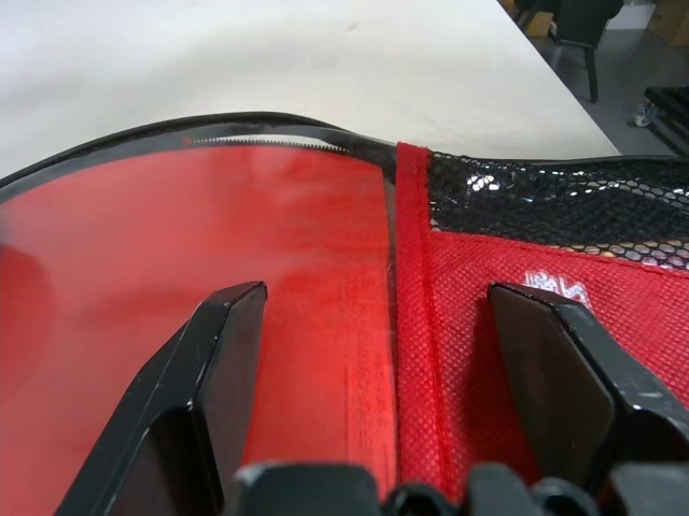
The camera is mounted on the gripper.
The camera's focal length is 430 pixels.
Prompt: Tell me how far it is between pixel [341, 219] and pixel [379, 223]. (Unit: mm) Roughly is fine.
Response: Roughly 12 mm in a straight line.

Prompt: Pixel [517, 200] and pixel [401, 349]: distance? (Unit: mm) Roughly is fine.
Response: roughly 62 mm

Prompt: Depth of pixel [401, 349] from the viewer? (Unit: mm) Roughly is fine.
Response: It's about 96 mm away.

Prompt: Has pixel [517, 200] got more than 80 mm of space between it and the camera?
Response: Yep.

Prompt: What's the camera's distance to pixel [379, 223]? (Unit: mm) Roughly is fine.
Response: 126 mm or so.

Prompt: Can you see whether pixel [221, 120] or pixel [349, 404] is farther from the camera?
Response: Pixel [221, 120] sits farther back.

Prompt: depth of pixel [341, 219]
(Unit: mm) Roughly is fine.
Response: Depth: 129 mm.

